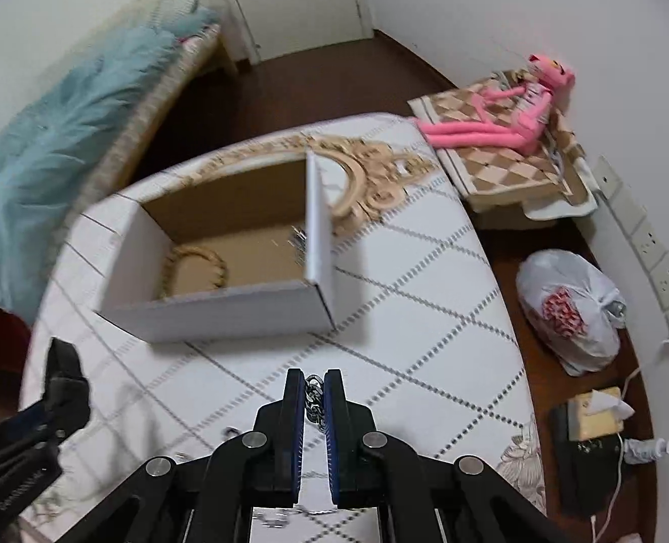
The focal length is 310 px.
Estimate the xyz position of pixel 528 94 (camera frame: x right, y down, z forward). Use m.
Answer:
(0.469, -0.435, 0.555)

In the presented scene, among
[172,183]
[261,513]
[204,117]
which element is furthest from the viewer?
[204,117]

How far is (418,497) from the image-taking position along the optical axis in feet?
0.158

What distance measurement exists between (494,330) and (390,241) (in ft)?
0.366

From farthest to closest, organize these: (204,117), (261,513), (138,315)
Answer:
1. (204,117)
2. (138,315)
3. (261,513)

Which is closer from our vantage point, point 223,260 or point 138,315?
point 138,315

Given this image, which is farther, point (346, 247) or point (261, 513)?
point (346, 247)

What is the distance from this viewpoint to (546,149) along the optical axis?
606 millimetres

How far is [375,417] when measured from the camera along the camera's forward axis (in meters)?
0.186

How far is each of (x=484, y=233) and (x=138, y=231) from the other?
0.785 metres

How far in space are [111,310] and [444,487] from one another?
0.762ft

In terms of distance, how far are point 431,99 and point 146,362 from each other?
0.921 m

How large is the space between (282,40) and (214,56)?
0.497 meters

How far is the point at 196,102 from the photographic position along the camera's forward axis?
1.714 meters

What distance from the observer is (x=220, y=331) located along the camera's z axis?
0.223 m

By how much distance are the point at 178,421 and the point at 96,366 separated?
132 mm

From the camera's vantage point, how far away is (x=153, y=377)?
227mm

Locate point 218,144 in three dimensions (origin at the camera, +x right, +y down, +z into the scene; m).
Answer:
(-0.521, -0.598, 1.289)

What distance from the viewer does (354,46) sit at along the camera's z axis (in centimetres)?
179.7

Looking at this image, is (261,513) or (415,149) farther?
(415,149)

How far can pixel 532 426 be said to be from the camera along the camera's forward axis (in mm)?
162

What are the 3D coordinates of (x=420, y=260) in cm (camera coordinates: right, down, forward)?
(6.9, -1.0, 24.6)

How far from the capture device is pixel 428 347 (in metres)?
0.207
